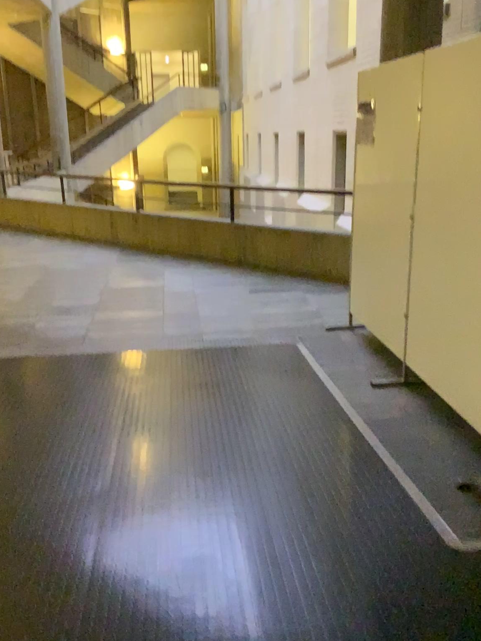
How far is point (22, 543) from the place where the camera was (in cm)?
230

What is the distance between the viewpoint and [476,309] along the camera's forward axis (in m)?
3.11

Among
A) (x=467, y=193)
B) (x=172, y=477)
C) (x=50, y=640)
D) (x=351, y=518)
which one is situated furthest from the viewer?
(x=467, y=193)

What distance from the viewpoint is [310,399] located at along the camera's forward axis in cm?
371

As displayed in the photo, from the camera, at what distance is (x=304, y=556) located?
221cm

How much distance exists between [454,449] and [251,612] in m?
1.70

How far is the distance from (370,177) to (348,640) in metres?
3.36

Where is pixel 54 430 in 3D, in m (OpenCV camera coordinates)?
(-0.91, 0.54, 3.25)

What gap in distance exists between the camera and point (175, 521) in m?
2.43

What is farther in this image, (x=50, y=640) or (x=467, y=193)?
(x=467, y=193)

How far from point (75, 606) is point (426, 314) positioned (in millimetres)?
2480

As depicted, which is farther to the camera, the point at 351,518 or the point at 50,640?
the point at 351,518

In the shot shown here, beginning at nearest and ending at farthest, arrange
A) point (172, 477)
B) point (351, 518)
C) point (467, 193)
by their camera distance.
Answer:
point (351, 518) < point (172, 477) < point (467, 193)

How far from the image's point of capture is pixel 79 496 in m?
2.62

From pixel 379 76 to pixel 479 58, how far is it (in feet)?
5.00

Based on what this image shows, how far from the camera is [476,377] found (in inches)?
124

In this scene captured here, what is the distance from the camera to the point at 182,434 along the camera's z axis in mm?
3231

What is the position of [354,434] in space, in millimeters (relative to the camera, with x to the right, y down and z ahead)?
(548, 545, 3188)

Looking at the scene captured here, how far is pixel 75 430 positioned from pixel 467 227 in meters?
2.14

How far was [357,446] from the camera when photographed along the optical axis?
10.0ft

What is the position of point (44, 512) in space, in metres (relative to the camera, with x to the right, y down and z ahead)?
(-0.73, 0.72, 2.50)

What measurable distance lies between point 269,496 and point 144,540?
54 cm
